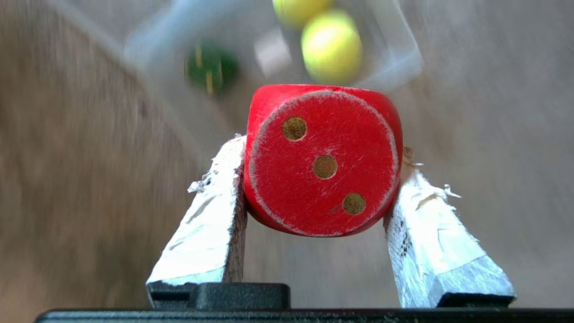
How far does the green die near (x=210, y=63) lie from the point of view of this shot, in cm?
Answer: 37.8 cm.
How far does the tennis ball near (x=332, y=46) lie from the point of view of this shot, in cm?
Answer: 31.7 cm.
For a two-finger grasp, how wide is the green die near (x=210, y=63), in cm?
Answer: 6.6 cm.
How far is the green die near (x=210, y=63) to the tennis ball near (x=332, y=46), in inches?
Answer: 6.4 in.
